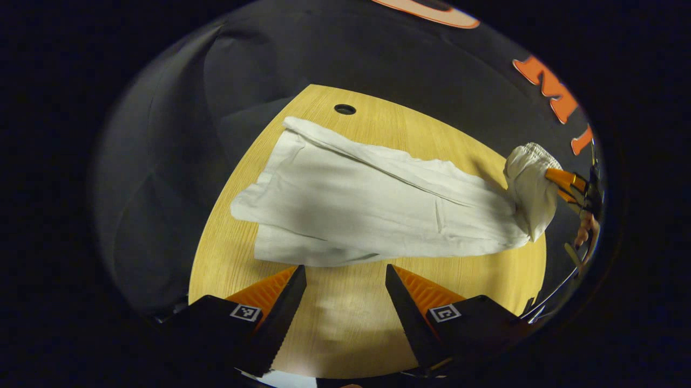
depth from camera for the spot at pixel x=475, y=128 16.5 inches
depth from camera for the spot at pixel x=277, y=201 9.9 inches
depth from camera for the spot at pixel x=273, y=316 2.6 inches
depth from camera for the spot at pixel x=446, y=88 12.7 inches
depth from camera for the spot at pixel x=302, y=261 8.6 inches
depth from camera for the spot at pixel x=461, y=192 13.2 inches
